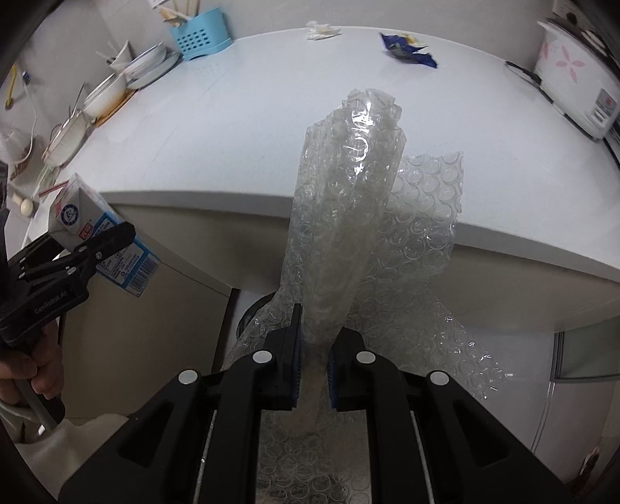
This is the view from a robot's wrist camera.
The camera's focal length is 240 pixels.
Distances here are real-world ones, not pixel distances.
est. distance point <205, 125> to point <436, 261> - 24.3 cm
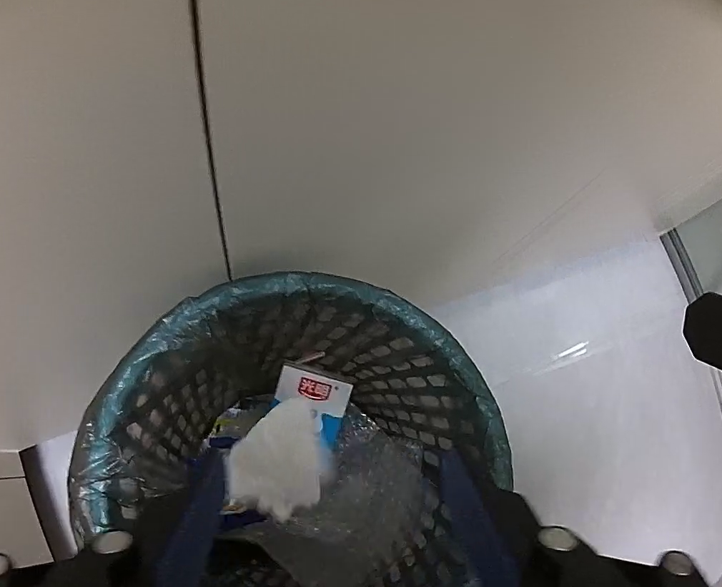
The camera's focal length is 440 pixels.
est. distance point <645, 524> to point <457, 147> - 109.8 cm
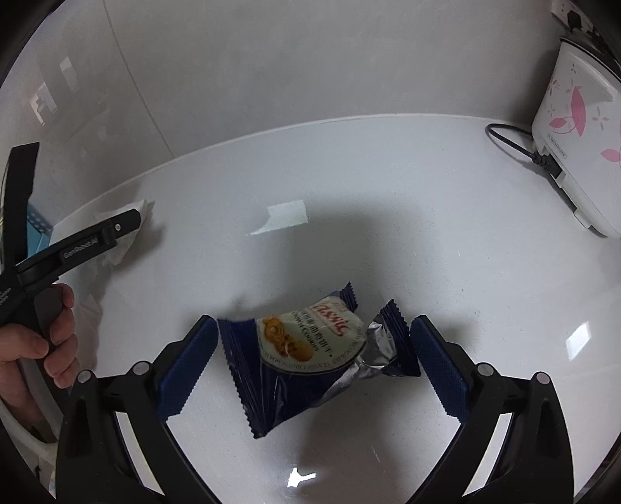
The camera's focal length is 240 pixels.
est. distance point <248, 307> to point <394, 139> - 20.8 cm
